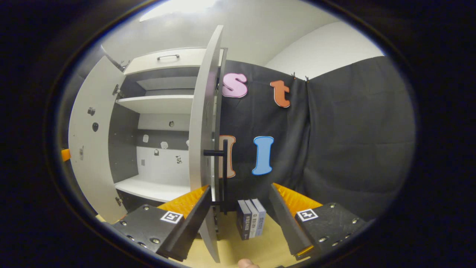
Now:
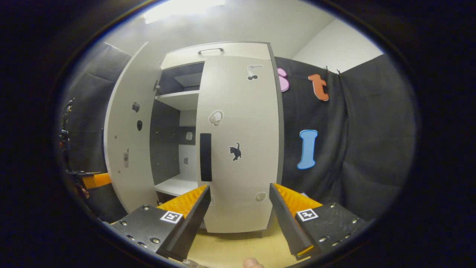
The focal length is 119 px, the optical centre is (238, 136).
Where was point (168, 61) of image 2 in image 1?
[132, 67]
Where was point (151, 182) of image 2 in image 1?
[110, 181]
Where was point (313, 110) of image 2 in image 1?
[270, 116]
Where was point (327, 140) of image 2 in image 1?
[285, 146]
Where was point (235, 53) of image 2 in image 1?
[188, 59]
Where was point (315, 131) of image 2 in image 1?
[271, 138]
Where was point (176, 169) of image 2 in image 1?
[134, 170]
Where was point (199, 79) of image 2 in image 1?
[157, 83]
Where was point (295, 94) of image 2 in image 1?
[252, 100]
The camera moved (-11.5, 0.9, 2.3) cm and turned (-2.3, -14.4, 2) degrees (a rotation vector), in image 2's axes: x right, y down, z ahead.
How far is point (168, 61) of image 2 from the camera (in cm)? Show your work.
Same point in image 1: (132, 67)
Lens distortion: too large to triangulate
Depth ≈ 37.0 cm
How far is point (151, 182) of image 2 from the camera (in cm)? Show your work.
Same point in image 1: (110, 181)
Lens distortion: too large to triangulate
Depth ≈ 34.0 cm
